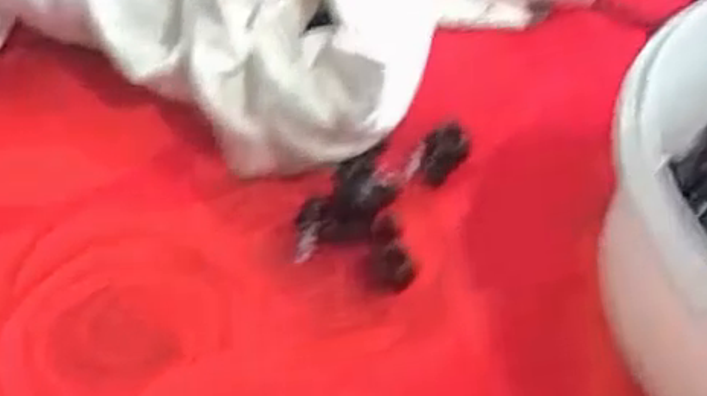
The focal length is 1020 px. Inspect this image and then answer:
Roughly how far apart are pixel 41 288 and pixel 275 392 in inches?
3.19

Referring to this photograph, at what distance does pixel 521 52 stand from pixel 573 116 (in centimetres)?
3.4

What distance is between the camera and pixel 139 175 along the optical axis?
0.348 m

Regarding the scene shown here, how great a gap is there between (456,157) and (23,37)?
0.163m

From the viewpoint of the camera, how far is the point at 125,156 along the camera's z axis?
1.153ft

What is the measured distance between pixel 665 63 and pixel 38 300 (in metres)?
0.208

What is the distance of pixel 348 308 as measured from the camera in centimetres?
33.0

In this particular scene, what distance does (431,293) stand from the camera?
13.12 inches

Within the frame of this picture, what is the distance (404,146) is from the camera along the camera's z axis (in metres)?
0.361

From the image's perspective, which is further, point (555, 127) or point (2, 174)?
point (555, 127)

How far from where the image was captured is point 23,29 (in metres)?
0.369

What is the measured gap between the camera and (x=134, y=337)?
0.314m

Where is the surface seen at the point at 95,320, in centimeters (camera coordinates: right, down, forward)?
(-8.0, 3.8, 31.6)

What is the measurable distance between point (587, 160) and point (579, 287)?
5.8 centimetres

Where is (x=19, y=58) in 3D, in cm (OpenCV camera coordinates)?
(-12.2, -5.1, 37.1)

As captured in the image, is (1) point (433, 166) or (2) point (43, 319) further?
(1) point (433, 166)

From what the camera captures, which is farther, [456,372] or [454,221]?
[454,221]

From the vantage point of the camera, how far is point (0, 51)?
0.369m

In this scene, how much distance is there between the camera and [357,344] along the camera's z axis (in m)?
0.322

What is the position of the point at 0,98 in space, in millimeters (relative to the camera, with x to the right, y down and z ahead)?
(-127, -36, 365)

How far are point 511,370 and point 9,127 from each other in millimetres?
191
